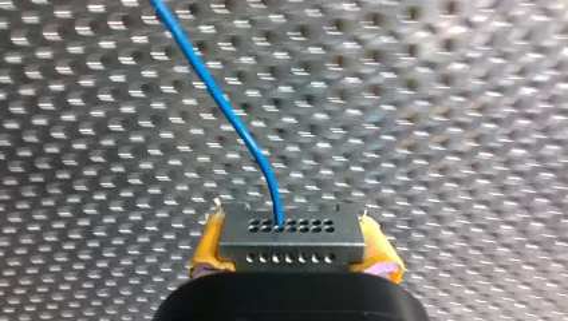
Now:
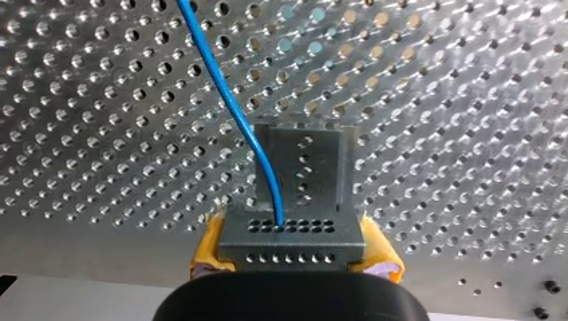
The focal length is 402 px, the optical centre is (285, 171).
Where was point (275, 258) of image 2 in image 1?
moved
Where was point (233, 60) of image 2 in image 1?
hidden
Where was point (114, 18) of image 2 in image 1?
hidden
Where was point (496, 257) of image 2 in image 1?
out of view
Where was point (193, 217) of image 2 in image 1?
out of view
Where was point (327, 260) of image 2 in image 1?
moved
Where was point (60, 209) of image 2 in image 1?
out of view
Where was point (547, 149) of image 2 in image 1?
out of view
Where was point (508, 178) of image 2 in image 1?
out of view
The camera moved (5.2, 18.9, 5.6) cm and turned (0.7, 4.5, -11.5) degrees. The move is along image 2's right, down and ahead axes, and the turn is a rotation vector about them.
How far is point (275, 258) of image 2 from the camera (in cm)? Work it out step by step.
Same point in image 1: it moved, so can't triangulate
Depth ≈ 12.4 cm
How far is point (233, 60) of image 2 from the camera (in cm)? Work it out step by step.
Same point in image 1: hidden, so can't triangulate
Depth ≈ 26.9 cm
